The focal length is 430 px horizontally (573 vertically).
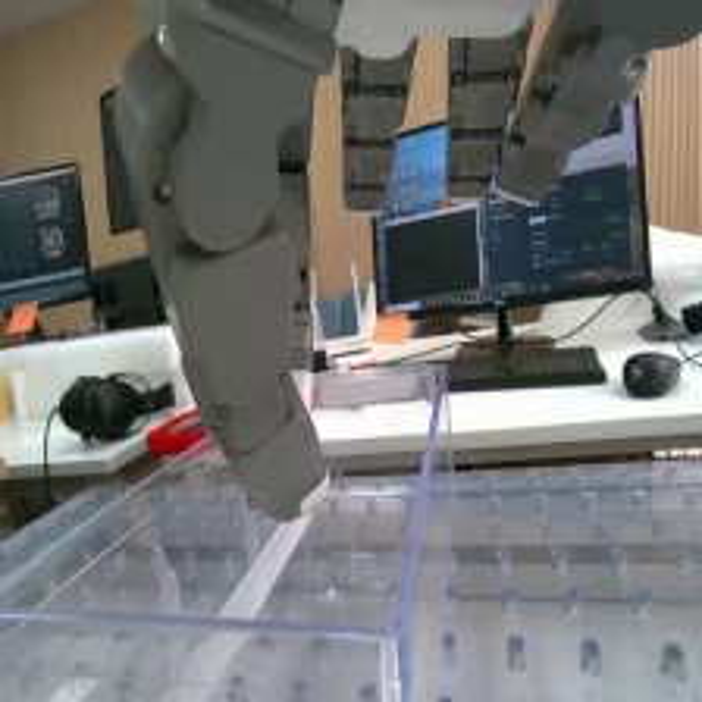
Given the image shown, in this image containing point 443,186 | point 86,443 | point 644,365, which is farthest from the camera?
point 443,186

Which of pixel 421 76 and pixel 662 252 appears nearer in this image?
pixel 662 252

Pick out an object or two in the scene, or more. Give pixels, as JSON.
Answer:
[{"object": "clear container", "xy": [412, 540]}]

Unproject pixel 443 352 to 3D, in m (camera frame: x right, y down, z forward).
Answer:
(0.210, 0.005, 1.027)

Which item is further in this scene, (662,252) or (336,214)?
(336,214)

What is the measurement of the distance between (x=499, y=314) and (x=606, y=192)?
0.271m

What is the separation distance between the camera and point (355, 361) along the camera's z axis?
1.107 meters

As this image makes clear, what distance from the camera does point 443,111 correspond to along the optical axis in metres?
2.501

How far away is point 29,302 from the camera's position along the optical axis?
4.412 ft

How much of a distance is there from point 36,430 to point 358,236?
6.534 ft

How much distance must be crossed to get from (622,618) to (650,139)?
2497 millimetres

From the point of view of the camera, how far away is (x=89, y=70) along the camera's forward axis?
3.205m

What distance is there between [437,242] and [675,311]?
490 mm

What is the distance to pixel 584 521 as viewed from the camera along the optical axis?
0.721 feet

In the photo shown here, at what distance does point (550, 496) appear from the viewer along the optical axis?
24.6cm

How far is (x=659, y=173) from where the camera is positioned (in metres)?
2.094

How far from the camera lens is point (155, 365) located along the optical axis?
3.147 feet

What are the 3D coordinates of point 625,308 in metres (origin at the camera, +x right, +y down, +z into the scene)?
(0.627, -0.072, 0.991)
